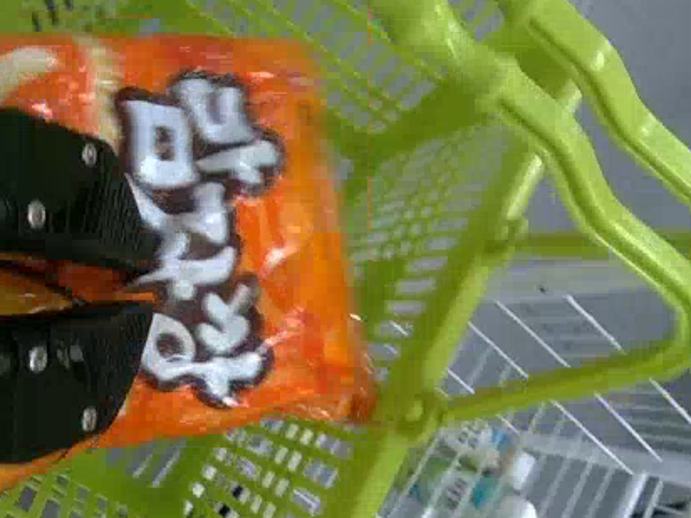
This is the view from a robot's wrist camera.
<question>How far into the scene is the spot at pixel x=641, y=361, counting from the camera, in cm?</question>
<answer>Close to 17.2 cm.</answer>
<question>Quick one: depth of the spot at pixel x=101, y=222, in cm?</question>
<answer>15.2 cm or so.</answer>
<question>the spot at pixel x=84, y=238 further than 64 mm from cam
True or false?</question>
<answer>true</answer>
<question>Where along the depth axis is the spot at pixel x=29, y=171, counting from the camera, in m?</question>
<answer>The spot at pixel x=29, y=171 sits about 0.127 m away.</answer>
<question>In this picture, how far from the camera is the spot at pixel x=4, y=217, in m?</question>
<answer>0.121 m.</answer>
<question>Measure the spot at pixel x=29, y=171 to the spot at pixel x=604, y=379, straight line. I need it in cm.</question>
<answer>Close to 15.2 cm.</answer>
